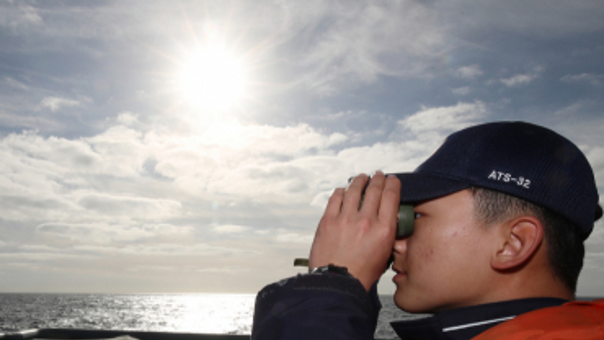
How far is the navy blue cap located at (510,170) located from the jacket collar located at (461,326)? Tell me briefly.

I'd say 20.8 centimeters.

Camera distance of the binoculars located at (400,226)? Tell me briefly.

81.9 centimeters, roughly.

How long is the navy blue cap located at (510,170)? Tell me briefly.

That's around 25.5 centimeters.

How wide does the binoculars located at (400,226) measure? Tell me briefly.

My estimate is 16.8 centimeters.

